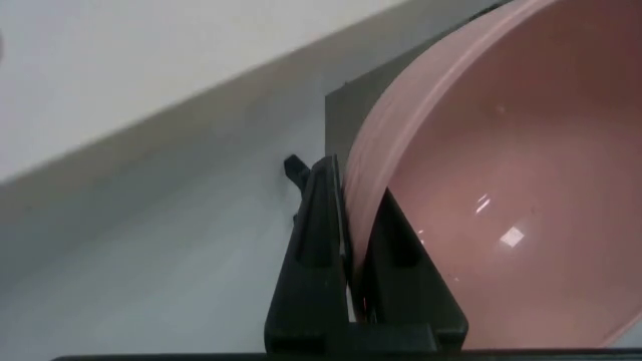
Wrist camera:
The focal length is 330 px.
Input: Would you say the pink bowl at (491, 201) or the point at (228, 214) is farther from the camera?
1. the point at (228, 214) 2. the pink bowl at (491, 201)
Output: 1. the point at (228, 214)
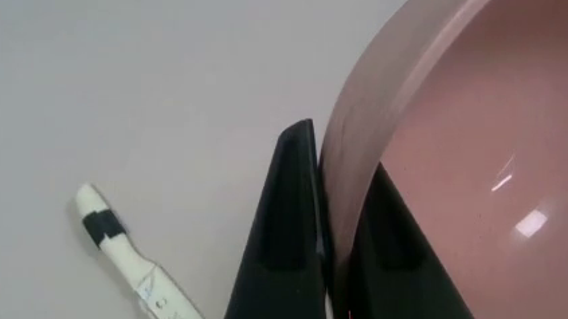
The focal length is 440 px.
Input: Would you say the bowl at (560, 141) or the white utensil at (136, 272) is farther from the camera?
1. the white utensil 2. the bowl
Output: 1. the white utensil
